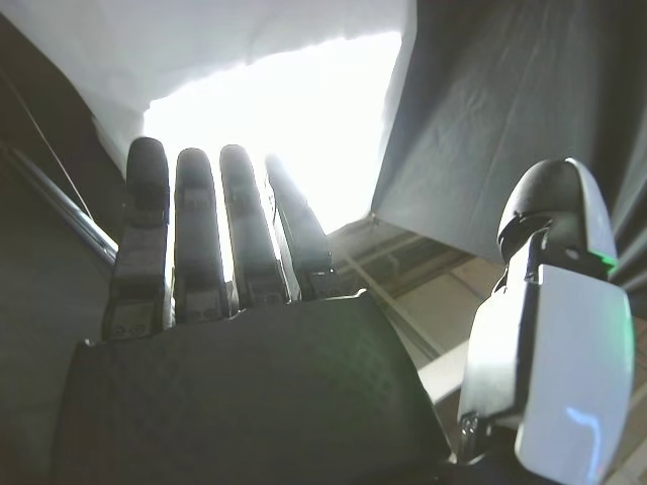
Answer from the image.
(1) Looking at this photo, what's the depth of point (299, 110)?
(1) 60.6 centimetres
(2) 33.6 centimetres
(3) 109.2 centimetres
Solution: (1) 60.6 centimetres
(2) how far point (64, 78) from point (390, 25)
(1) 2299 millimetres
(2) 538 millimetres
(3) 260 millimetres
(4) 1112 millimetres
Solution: (2) 538 millimetres
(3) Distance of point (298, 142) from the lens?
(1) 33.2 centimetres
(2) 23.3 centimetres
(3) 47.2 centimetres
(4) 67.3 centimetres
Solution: (4) 67.3 centimetres
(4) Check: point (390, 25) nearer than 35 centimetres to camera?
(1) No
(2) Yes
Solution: (1) No
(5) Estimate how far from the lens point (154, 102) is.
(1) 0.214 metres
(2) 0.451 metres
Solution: (2) 0.451 metres
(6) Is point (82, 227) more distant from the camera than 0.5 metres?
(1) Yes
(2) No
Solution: (2) No
